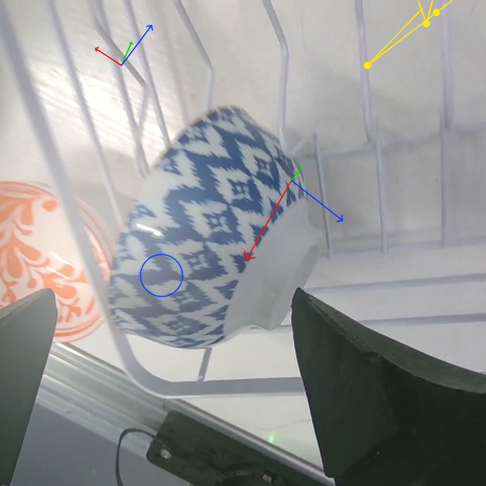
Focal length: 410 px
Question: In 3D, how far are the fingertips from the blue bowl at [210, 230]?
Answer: 2.9 cm

